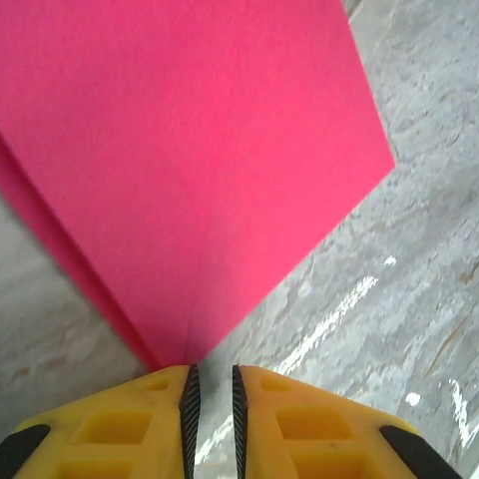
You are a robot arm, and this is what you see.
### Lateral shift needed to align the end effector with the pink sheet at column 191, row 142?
Should be 0.5 cm to the left.

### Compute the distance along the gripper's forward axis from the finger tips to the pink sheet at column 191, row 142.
1.7 cm forward.

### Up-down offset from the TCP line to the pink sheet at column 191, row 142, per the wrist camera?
Shift 5.4 cm up to line up.

